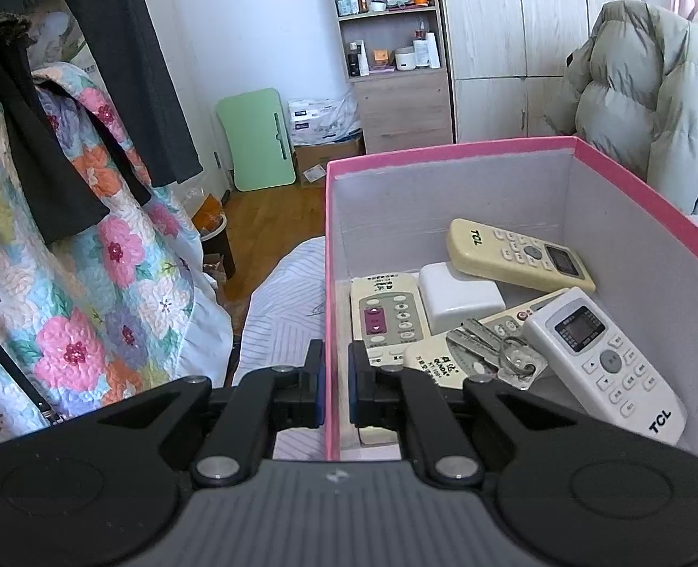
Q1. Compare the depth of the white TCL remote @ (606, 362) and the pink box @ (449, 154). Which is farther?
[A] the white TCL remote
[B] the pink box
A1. B

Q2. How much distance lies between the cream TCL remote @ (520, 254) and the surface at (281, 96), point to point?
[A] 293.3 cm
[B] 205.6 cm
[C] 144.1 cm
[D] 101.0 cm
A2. B

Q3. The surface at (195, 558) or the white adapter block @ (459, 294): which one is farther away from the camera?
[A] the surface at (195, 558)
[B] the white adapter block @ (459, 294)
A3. B

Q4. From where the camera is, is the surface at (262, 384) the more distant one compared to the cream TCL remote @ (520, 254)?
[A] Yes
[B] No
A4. B

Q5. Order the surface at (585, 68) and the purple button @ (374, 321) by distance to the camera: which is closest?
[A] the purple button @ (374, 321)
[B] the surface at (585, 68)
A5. A

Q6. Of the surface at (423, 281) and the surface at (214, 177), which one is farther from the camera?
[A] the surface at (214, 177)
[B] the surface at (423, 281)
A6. A

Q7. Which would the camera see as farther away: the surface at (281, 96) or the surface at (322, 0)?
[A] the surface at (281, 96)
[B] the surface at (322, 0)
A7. A

